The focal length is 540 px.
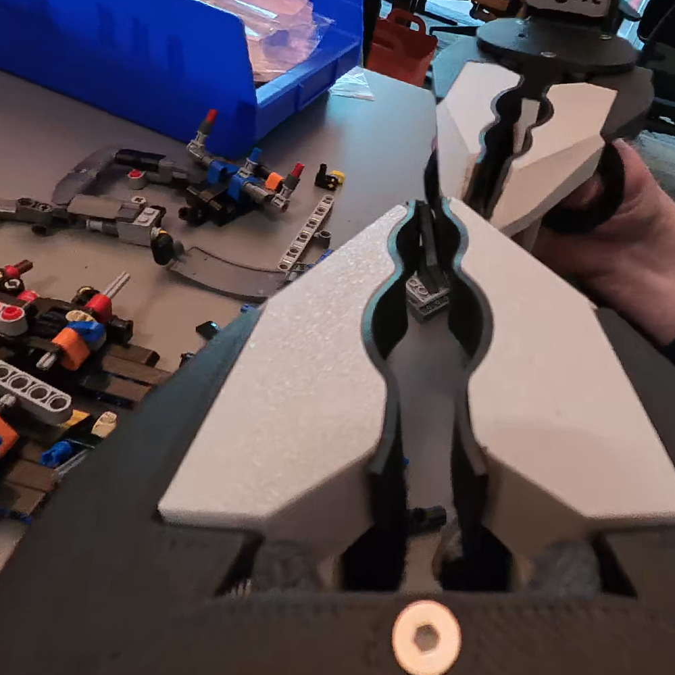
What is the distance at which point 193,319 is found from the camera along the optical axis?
0.927ft

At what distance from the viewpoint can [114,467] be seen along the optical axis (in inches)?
3.05

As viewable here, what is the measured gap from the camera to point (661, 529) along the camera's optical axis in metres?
0.061

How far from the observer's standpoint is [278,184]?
1.118 feet

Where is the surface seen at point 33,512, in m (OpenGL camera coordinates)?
(-0.092, -0.052, -0.203)

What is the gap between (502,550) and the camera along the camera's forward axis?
218 millimetres

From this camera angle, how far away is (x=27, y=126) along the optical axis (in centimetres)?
36.4

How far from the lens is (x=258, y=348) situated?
91mm

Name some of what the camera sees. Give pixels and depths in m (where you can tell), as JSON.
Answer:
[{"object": "blue bin", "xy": [63, 6], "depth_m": 0.339}, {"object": "grey curved subassembly", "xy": [98, 209], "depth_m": 0.301}, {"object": "small grey brick", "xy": [428, 297]}]

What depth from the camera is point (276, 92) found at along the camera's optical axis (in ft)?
1.173
